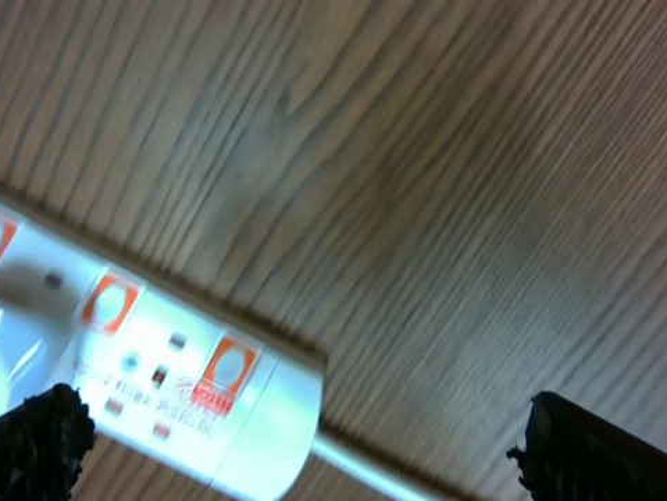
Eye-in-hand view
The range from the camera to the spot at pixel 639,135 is 0.193 m.
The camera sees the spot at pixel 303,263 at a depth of 0.201 m.
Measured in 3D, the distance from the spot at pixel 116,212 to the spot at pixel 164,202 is 0.023 m.
